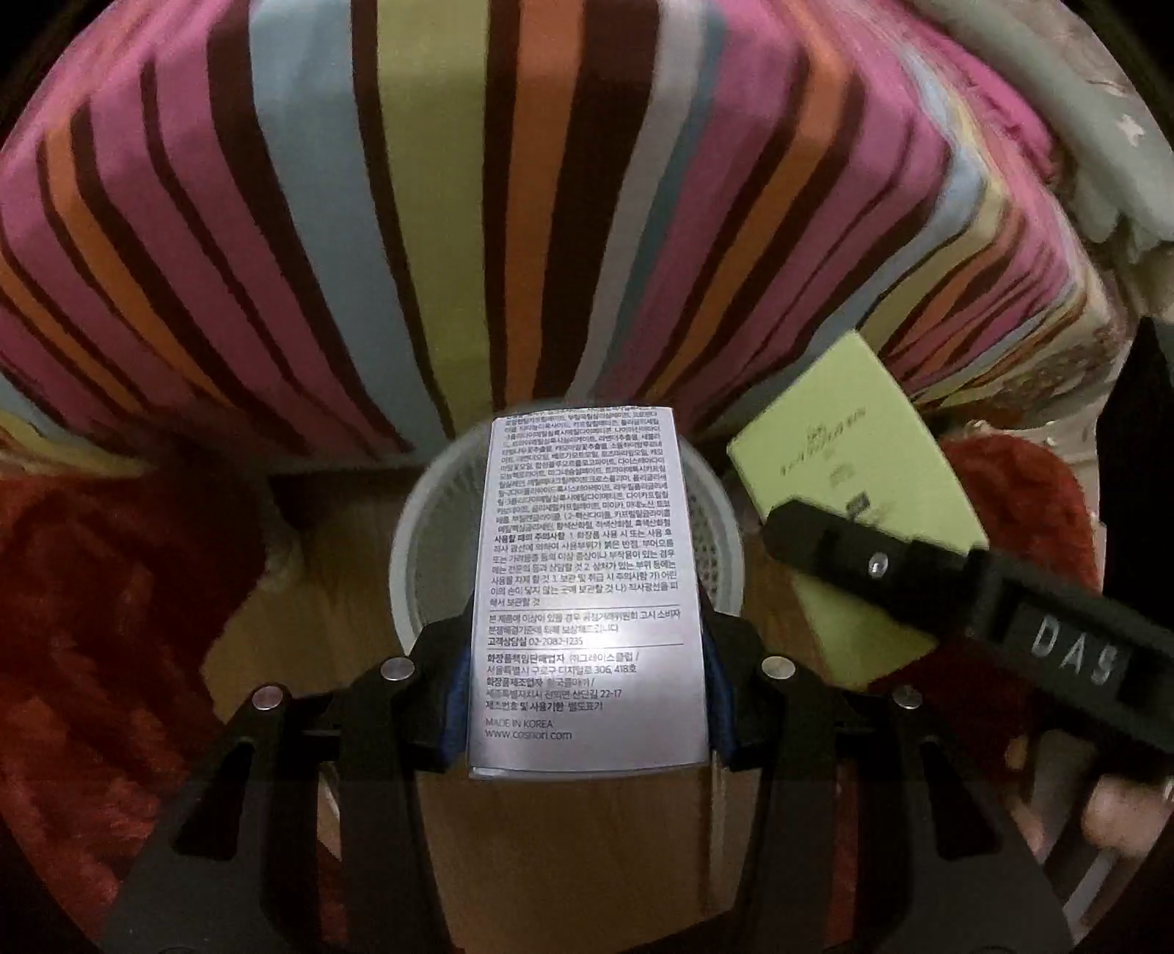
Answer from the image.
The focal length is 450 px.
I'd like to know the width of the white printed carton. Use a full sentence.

The real width of the white printed carton is roughly 5 cm.

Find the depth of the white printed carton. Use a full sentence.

The camera's distance to the white printed carton comes out to 9 cm.

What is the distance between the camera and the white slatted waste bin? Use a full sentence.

Measured from the camera, the white slatted waste bin is 29 cm away.

